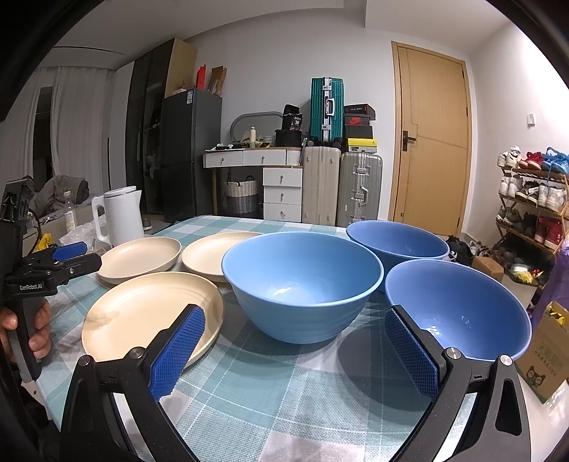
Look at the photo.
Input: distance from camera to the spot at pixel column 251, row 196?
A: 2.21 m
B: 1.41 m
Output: A
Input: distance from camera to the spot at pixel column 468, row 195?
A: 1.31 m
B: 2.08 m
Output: B
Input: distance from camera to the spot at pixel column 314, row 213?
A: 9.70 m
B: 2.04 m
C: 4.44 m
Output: B
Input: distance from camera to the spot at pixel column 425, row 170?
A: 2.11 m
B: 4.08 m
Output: A
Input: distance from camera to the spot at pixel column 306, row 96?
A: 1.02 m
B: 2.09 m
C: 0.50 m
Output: B
